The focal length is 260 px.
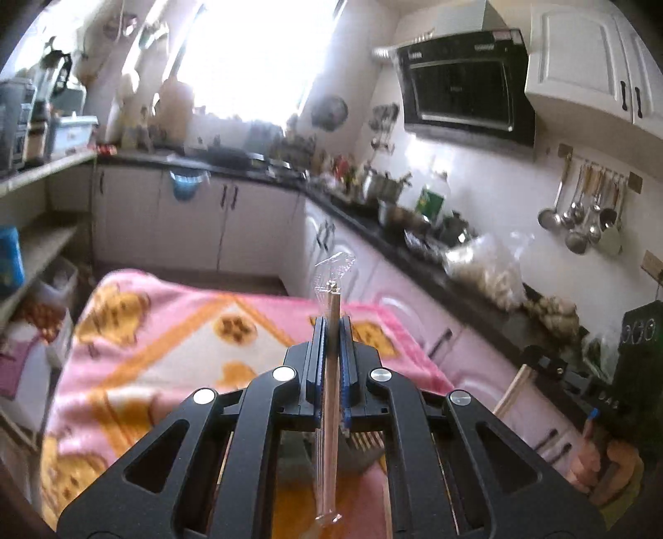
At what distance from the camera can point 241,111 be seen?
1.609m

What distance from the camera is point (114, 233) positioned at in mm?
1070

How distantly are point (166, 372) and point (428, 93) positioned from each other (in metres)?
1.609

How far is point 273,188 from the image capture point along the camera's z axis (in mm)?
1407

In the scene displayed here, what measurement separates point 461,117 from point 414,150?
0.468 metres

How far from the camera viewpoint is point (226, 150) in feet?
4.522

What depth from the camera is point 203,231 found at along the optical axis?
1.342 m

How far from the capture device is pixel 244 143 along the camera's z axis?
65.92 inches

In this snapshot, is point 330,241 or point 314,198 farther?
point 314,198

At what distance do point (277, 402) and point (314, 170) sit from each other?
1.922m

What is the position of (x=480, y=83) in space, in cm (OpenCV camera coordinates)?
(68.1, -82.3, 79.5)

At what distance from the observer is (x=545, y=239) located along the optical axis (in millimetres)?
780

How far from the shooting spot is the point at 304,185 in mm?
1486

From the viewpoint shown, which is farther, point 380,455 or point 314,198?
point 314,198

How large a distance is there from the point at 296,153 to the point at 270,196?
1.983 ft

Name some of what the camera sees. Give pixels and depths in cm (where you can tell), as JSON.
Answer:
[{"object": "clear plastic wrapper", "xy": [332, 373]}, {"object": "black counter", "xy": [434, 270], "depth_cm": 71.3}]

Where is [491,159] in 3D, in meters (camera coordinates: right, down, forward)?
(0.796, -0.519, 1.008)
